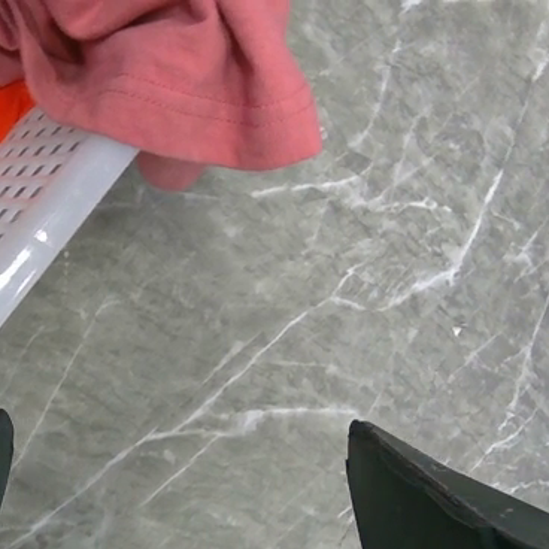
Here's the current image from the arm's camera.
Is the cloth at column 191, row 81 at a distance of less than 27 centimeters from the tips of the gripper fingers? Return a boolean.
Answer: true
